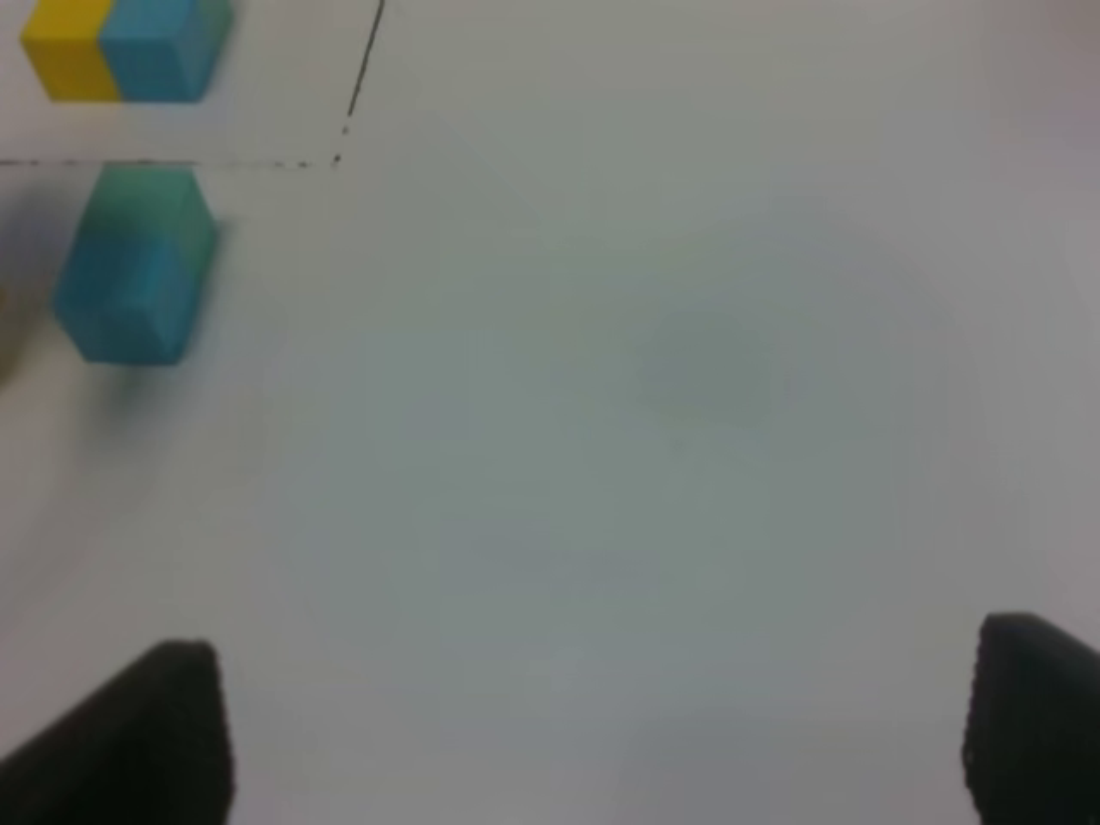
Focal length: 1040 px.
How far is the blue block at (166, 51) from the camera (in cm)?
52.0
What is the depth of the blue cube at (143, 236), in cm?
46.3
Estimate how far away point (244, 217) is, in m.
0.488
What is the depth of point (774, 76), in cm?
54.0
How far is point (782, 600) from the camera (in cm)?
37.1
